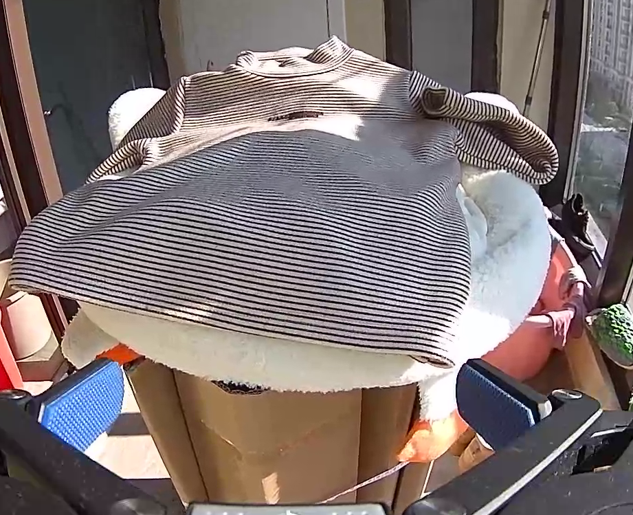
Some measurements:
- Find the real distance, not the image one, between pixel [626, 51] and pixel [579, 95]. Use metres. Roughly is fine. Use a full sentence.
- Between pixel [626, 51] and pixel [579, 95], the distance is 0.4 m.
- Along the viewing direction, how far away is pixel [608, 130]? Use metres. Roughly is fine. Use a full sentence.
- Along the camera's viewing axis, pixel [608, 130] is 1.6 m out.
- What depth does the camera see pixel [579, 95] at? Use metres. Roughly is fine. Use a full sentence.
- The image puts pixel [579, 95] at a depth of 1.7 m.
